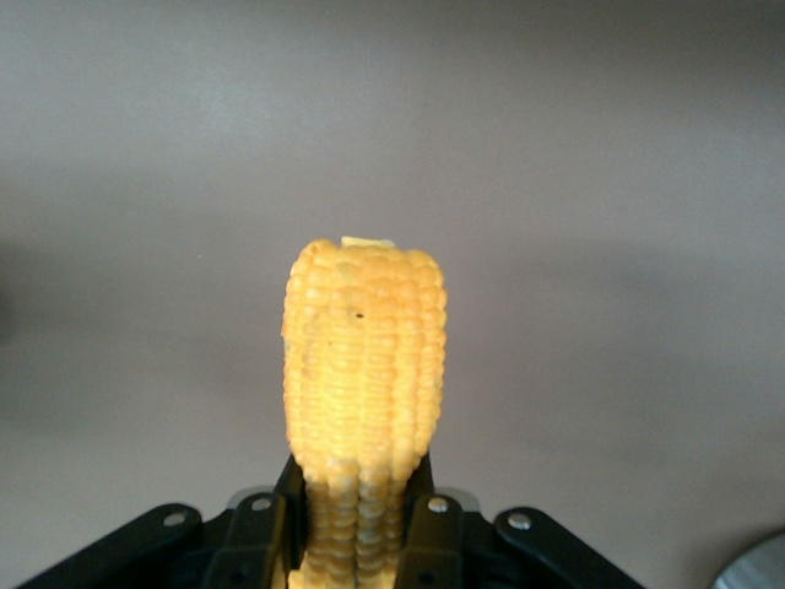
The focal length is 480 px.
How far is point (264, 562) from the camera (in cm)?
9.0
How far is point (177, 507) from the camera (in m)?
0.112
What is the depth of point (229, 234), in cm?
42.8
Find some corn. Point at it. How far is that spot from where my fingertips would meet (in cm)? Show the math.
Where the fingertips would meet: at (364, 469), depth ≈ 16.4 cm
Corn: at (363, 306), depth ≈ 11.8 cm
Forward = object depth - fingertip depth = 11.8 - 16.4 = -4.6 cm
Right of the fingertips ≈ 0.3 cm
Down from the fingertips ≈ -5.7 cm
Total distance = sqrt(forward^2 + right^2 + down^2) = sqrt((-4.6)^2 + 0.3^2 + (-5.7)^2) = 7.3 cm
